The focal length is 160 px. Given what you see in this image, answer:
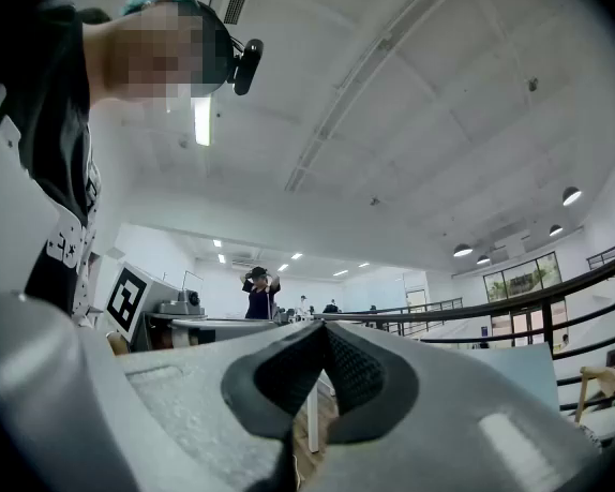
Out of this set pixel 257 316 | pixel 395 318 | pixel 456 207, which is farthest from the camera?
pixel 456 207

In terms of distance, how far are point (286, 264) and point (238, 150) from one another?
5.147m

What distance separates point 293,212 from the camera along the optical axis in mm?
3425

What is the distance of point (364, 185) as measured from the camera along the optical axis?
3613 millimetres

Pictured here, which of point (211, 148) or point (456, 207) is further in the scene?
point (456, 207)

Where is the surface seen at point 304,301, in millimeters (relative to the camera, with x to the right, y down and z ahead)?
(-141, 2558, 7214)

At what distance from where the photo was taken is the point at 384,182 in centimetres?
347.2

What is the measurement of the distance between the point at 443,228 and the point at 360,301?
4527 millimetres

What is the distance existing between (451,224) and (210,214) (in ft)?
23.600

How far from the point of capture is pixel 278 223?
326.0cm

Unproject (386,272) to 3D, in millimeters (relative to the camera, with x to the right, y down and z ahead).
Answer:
(3372, 1170, 6429)

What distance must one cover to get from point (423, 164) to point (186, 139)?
4709 mm

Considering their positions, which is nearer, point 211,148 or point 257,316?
point 257,316

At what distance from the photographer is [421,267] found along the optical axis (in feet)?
15.417

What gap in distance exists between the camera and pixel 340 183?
3.560 m

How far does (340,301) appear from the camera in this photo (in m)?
7.561

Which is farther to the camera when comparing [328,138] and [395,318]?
[328,138]

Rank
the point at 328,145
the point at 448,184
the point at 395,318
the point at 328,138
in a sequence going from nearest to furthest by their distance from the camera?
the point at 395,318, the point at 328,138, the point at 328,145, the point at 448,184

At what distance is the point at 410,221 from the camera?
4.761 metres

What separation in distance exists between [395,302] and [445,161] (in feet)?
17.294

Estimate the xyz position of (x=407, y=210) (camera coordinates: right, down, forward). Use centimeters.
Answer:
(302.6, -107.6, 431.0)

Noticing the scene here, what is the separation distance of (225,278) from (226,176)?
16.178ft

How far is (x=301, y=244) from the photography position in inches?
131.78
